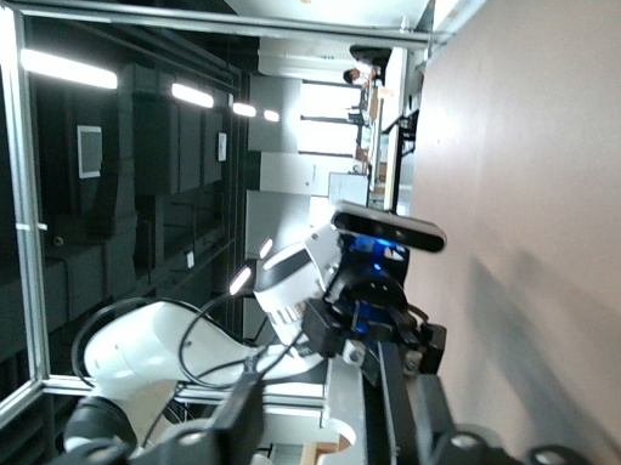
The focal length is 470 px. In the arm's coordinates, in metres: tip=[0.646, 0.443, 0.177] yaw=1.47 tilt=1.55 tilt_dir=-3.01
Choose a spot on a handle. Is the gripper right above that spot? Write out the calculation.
Handle: pixel (395, 408)
Where the gripper would land: (341, 397)
Gap right in the image ~ -0.020 m (measured in the arm's xy plane; from this camera angle, the point appears right of the landing spot)
Gap up in the image ~ 0.020 m (measured in the arm's xy plane; from this camera angle, the point appears below the landing spot)
Image right, in the arm's axes = (cos(yaw), sin(yaw)) = (cos(1.47), sin(1.47)) = (0.101, 0.995)
Image up, in the arm's axes = (-sin(yaw), cos(yaw)) = (-0.995, 0.101)
Move = gap right * image right + gap up * image up = -0.020 * (0.101, 0.995) + 0.020 * (-0.995, 0.101) = (-0.022, -0.018) m
New position = tip + move = (0.646, 0.443) + (-0.022, -0.018) = (0.624, 0.425) m
Length of the move = sqrt((-0.022)**2 + (-0.018)**2) = 0.028 m
Lined up (within 0.02 m)? 0.028 >= 0.02, so no
